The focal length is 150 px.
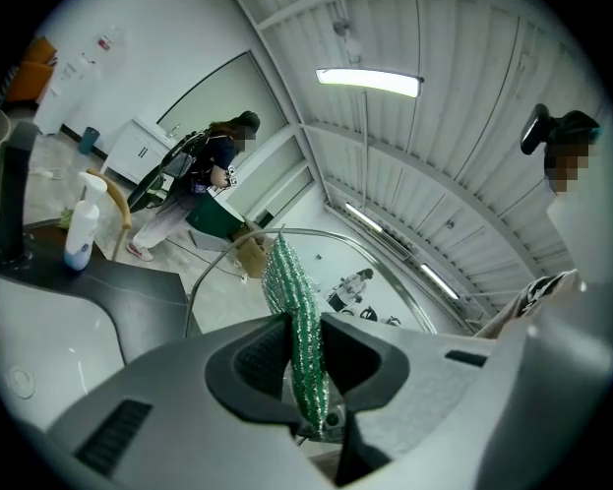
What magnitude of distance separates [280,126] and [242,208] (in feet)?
6.348

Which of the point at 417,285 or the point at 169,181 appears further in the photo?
the point at 417,285

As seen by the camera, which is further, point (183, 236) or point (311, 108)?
point (311, 108)

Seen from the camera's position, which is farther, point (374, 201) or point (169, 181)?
point (374, 201)

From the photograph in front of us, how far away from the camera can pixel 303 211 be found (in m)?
4.517

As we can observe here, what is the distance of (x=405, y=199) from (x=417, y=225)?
2.326ft

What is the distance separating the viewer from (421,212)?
2.303 meters

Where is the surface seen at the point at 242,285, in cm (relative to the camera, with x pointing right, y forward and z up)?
(-89.6, 195.3, -57.8)

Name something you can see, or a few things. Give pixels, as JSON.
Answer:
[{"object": "green scrubber", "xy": [292, 308]}]

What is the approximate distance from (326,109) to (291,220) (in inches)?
119.16

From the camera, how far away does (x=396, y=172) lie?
2.102m

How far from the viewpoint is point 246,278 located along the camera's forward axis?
7.111 ft

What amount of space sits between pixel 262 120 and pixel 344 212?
11.306 ft

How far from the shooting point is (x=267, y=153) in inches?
102.23

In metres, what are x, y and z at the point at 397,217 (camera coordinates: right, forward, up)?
(2.075, 3.089, 0.615)

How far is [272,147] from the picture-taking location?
256.2 centimetres

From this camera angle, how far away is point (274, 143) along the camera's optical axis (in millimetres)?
2525

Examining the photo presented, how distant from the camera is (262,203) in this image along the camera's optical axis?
3368 mm
